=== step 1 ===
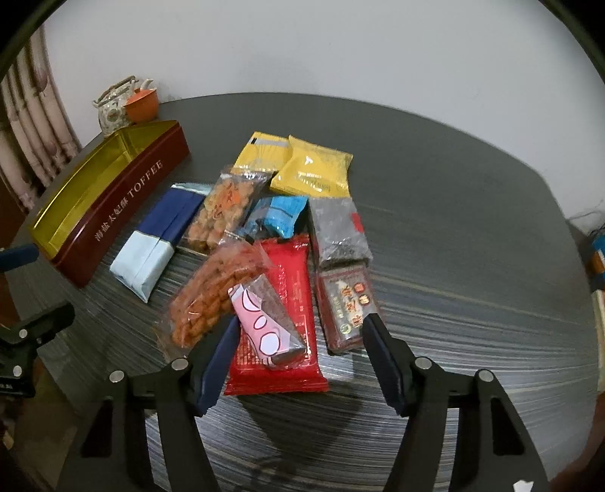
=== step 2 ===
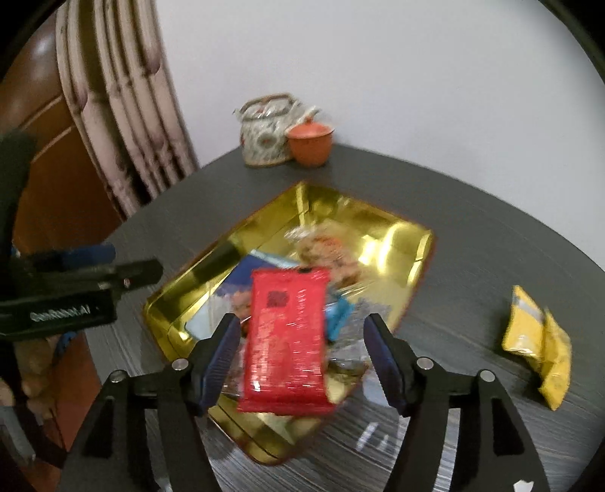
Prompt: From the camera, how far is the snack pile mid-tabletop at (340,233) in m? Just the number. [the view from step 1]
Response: 0.156

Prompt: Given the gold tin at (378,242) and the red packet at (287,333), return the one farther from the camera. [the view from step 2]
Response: gold tin

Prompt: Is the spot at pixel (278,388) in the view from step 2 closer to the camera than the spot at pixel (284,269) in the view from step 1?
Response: Yes.

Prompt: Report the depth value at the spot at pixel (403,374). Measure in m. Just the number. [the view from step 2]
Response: 0.068

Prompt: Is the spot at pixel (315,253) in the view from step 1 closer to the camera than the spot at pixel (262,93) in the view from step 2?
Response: Yes.

